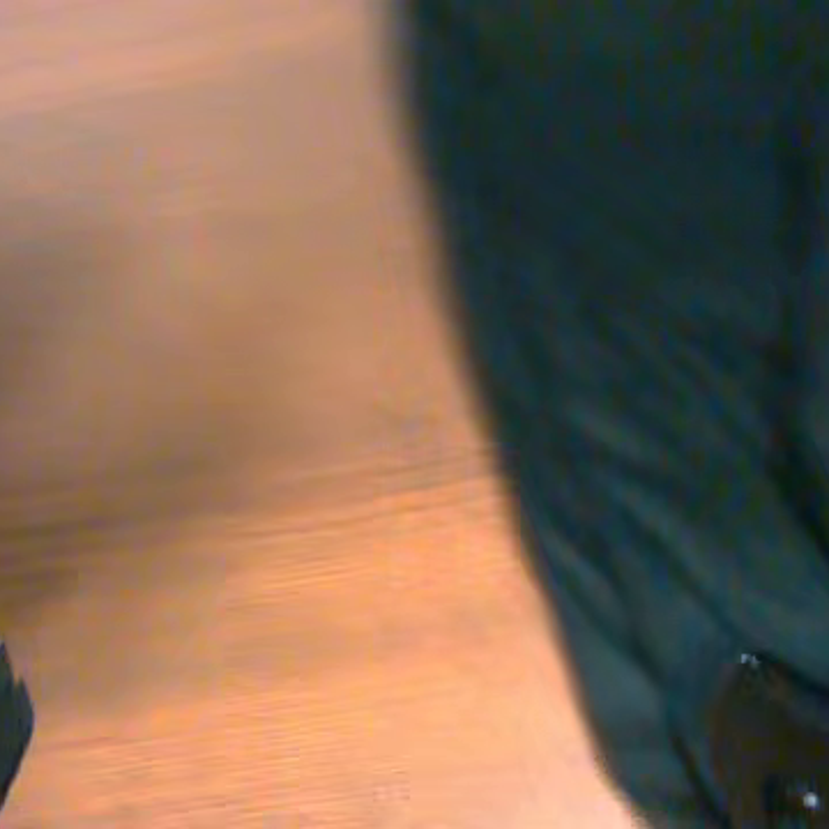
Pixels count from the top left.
The black cloth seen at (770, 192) — how much sideways and how much up or down to line up?
18.3 centimetres to the right / 2.1 centimetres up
